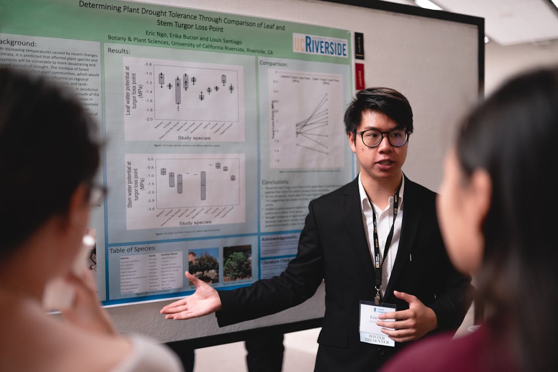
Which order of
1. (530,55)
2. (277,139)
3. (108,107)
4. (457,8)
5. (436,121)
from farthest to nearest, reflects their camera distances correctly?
(530,55)
(457,8)
(436,121)
(277,139)
(108,107)

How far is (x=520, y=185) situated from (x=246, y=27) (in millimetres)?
1657

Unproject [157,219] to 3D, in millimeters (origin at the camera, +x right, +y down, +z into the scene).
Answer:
(-509, 142, 1781)

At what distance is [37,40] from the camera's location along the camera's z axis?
62.3 inches

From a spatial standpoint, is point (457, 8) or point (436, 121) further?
point (457, 8)

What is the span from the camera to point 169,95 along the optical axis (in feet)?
5.90

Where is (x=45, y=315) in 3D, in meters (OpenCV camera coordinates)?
(-0.30, 0.17, 0.56)

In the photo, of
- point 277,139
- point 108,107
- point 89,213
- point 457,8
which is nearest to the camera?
point 89,213

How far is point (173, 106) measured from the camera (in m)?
1.81

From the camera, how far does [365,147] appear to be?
5.66 feet

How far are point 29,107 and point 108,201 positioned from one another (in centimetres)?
124

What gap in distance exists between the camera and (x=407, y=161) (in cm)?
239

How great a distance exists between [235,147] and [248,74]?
13.5 inches

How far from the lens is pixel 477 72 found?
2.63 metres

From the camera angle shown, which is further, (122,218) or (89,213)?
(122,218)

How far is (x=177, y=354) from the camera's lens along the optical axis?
6.20ft

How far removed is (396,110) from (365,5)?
31.8 inches

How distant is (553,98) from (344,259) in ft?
4.10

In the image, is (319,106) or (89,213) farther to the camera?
(319,106)

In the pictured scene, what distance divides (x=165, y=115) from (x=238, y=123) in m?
0.33

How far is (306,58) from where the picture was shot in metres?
2.09

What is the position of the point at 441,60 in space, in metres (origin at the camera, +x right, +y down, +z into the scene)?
(0.95, -0.74, 2.50)

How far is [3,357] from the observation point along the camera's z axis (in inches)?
20.1
